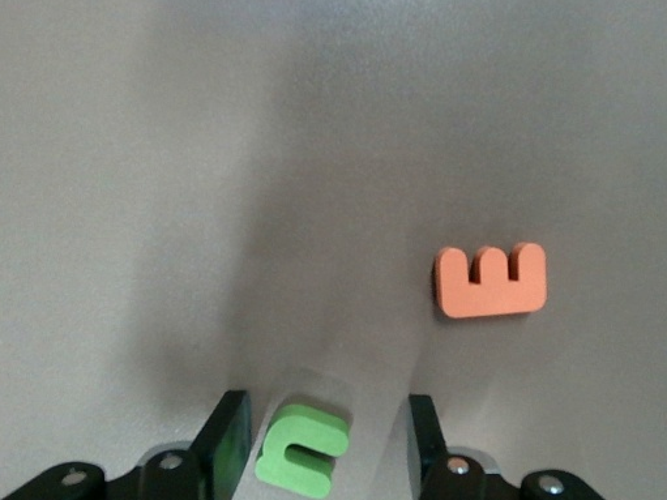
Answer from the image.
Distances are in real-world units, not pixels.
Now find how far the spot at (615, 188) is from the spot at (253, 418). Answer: 13.3 centimetres.
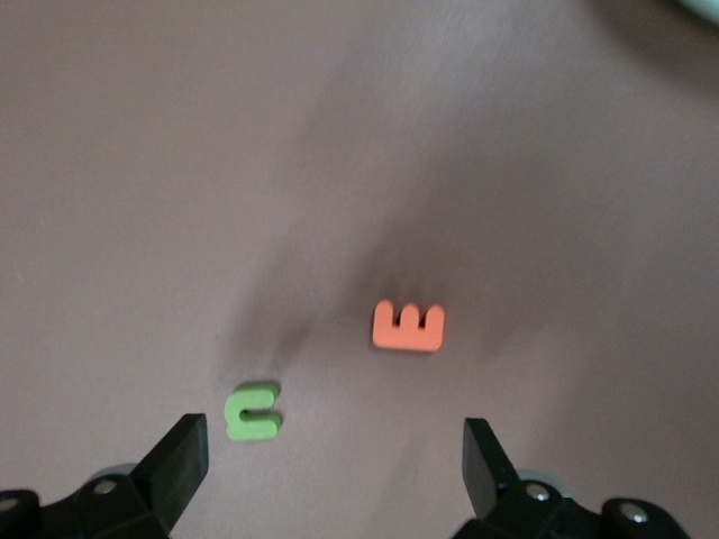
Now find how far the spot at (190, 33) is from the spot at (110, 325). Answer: 14.3 centimetres.
